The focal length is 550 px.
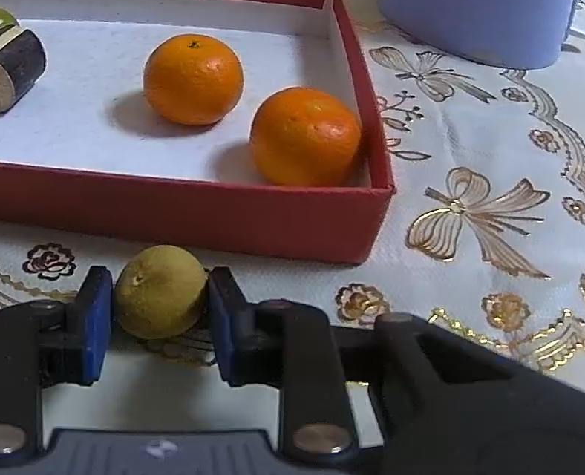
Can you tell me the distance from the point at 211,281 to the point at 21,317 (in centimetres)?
5.2

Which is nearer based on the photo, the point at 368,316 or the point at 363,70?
the point at 368,316

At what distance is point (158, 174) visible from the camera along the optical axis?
8.52 inches

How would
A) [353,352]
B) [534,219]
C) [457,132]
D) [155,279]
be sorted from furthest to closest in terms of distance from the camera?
[457,132], [534,219], [155,279], [353,352]

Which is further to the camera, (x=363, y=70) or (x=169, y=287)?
(x=363, y=70)

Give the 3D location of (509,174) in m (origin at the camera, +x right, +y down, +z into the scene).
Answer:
(0.105, -0.026, 0.249)

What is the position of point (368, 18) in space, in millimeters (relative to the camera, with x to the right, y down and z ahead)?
(59, -151, 371)

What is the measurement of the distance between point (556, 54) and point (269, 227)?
301mm

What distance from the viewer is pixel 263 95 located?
0.880 feet

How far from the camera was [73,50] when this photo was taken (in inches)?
11.05

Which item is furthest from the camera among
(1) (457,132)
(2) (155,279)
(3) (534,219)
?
(1) (457,132)

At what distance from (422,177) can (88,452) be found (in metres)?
0.21

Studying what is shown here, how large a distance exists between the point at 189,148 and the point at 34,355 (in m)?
0.17

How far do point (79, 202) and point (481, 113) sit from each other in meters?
0.22

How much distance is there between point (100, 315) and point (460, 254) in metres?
0.14

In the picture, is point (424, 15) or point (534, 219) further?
point (424, 15)

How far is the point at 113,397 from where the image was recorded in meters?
0.15

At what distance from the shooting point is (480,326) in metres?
0.18

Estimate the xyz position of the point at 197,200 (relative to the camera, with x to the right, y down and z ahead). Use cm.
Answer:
(-2.9, -1.1, 17.0)

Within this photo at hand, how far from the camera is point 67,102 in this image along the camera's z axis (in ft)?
0.80

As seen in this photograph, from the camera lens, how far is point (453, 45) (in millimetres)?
348

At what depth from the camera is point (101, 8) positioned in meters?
0.31

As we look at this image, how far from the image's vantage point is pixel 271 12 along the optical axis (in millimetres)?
314
